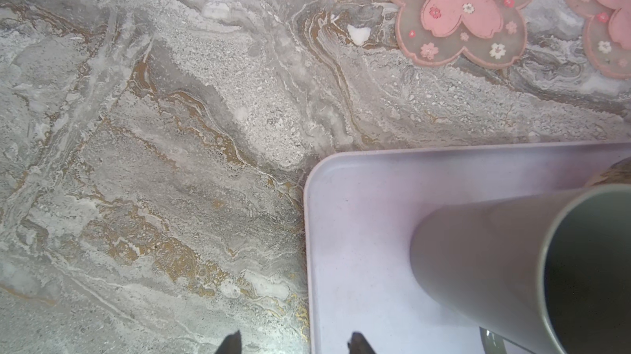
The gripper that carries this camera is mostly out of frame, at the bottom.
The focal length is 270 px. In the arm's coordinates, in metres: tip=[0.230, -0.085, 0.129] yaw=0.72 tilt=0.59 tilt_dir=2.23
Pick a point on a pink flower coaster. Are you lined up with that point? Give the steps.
Pink flower coaster: pixel (459, 3)
Spot straight below the gripper: (287, 281)
Gap right in the image ≈ 0.160 m
Gap up in the image ≈ 0.232 m
Image right, in the arm's axes = (cos(yaw), sin(yaw)) = (cos(0.72), sin(0.72)) = (0.752, 0.659)
Image up, in the arm's axes = (-sin(yaw), cos(yaw)) = (-0.659, 0.752)
Move = gap right × image right + gap up × image up = 0.160 × (0.752, 0.659) + 0.232 × (-0.659, 0.752) = (-0.033, 0.280) m
Goal = tip + move = (0.230, -0.085) + (-0.033, 0.280) = (0.197, 0.195) m
Length of the move = √((-0.033)² + 0.280²) = 0.282 m
Lined up (within 0.02 m)? 0.282 ≥ 0.02, so no
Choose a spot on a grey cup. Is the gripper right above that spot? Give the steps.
Grey cup: pixel (556, 266)
Spot straight below the gripper: (287, 281)
Gap right in the image ≈ 0.171 m
Gap up in the image ≈ 0.016 m
Image right, in the arm's axes = (cos(yaw), sin(yaw)) = (cos(0.72), sin(0.72)) = (0.752, 0.659)
Image up, in the arm's axes = (-sin(yaw), cos(yaw)) = (-0.659, 0.752)
Move = gap right × image right + gap up × image up = 0.171 × (0.752, 0.659) + 0.016 × (-0.659, 0.752) = (0.118, 0.125) m
Goal = tip + move = (0.230, -0.085) + (0.118, 0.125) = (0.348, 0.040) m
Length of the move = √(0.118² + 0.125²) = 0.172 m
Lined up (within 0.02 m)? 0.172 ≥ 0.02, so no
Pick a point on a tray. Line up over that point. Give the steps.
Tray: pixel (370, 193)
Spot straight below the gripper: (287, 281)
Gap right in the image ≈ 0.070 m
Gap up in the image ≈ 0.068 m
Image right, in the arm's axes = (cos(yaw), sin(yaw)) = (cos(0.72), sin(0.72)) = (0.752, 0.659)
Image up, in the arm's axes = (-sin(yaw), cos(yaw)) = (-0.659, 0.752)
Move = gap right × image right + gap up × image up = 0.070 × (0.752, 0.659) + 0.068 × (-0.659, 0.752) = (0.008, 0.097) m
Goal = tip + move = (0.230, -0.085) + (0.008, 0.097) = (0.238, 0.012) m
Length of the move = √(0.008² + 0.097²) = 0.097 m
Lined up already (within 0.02 m)? 0.097 ≥ 0.02, so no
